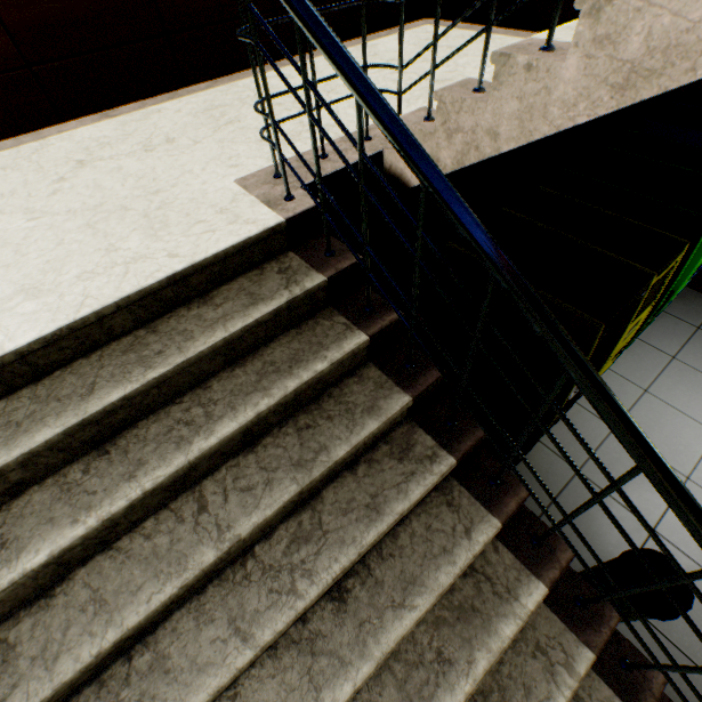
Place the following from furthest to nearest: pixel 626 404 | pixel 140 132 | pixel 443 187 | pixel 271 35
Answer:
pixel 626 404, pixel 140 132, pixel 271 35, pixel 443 187

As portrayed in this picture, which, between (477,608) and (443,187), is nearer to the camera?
(443,187)

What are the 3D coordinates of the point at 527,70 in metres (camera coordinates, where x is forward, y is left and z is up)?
(1.32, -0.65, 1.03)

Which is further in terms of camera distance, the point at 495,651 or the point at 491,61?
the point at 495,651

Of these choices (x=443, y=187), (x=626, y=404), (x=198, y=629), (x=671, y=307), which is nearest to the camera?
(x=443, y=187)

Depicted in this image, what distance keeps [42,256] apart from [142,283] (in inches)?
23.7

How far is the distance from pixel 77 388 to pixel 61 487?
0.36 m

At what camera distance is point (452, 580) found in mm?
1519

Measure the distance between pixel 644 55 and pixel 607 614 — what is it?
219 centimetres

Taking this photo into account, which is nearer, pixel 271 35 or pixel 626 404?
pixel 271 35

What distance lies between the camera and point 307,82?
4.04ft

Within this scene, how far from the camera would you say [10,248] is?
5.64ft

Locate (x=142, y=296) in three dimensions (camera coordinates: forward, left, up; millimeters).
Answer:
(1471, 844, 222)

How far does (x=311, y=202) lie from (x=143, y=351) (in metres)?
1.02

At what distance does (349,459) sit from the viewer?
1662 millimetres

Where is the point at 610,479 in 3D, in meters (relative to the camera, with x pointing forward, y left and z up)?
(1.13, -0.80, -0.40)

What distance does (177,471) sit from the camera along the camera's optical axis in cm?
135

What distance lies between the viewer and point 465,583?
1.65 metres

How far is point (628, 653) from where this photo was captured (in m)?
1.73

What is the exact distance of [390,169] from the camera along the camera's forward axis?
2146mm

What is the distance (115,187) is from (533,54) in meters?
2.12

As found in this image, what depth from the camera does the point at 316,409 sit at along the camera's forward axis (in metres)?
1.66

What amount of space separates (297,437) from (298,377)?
26cm
